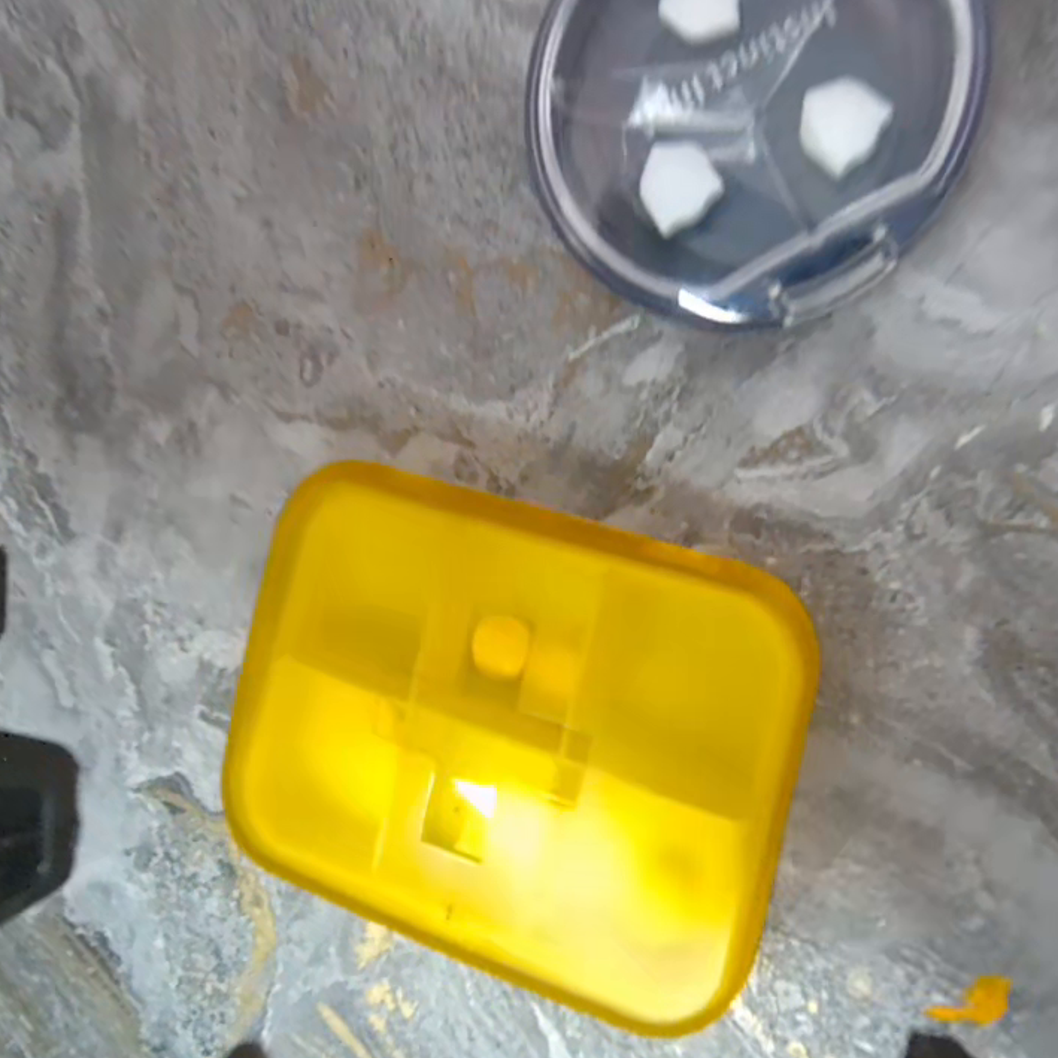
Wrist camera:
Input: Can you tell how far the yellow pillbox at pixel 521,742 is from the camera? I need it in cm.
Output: Depth: 16 cm.
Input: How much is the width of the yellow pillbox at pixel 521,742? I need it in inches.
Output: Somewhere near 4 in.
